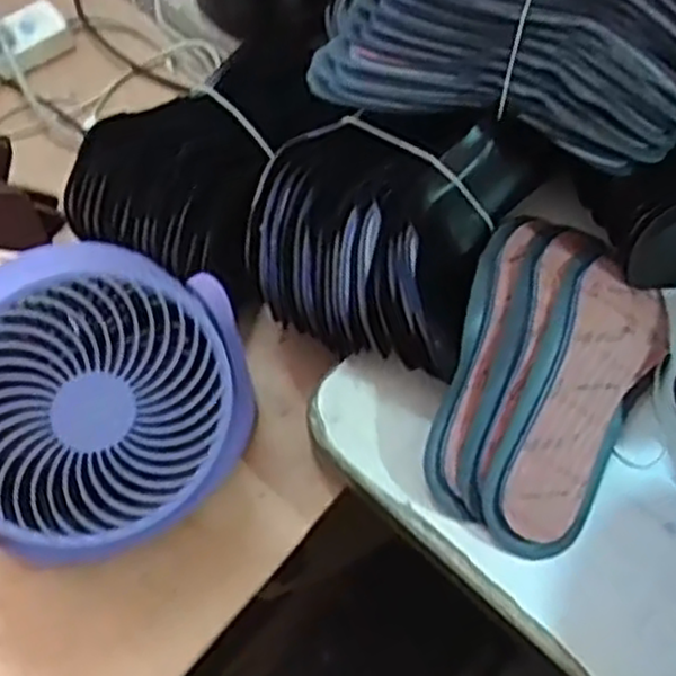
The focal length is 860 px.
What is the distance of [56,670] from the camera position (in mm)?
636

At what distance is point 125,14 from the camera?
88.4 cm

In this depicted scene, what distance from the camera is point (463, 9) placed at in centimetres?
60.7

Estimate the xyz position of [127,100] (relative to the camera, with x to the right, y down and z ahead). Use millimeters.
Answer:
(-204, -231, 829)

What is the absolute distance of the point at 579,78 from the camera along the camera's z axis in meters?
0.587

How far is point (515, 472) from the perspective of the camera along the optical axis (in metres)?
0.618

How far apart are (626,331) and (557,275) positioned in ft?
0.213

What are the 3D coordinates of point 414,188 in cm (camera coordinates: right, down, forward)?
(5.8, -11.3, 64.7)

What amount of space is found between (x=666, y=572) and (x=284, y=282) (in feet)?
1.126

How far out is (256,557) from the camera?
67.8 centimetres

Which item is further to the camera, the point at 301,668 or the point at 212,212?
the point at 301,668

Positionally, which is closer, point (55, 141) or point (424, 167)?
point (424, 167)

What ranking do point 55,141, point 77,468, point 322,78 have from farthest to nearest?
1. point 55,141
2. point 322,78
3. point 77,468

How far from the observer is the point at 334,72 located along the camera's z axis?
2.139 ft

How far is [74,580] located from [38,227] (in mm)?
273

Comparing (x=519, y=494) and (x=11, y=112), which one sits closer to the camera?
(x=519, y=494)

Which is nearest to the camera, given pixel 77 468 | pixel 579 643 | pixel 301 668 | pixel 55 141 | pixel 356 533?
pixel 77 468

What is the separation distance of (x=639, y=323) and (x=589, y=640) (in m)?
0.225

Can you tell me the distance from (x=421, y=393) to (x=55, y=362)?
0.268 meters

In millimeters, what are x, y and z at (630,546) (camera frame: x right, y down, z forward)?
(207, 147, 619)

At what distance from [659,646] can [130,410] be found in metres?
0.382

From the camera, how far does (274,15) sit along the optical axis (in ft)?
2.496

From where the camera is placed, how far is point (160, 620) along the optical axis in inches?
25.71
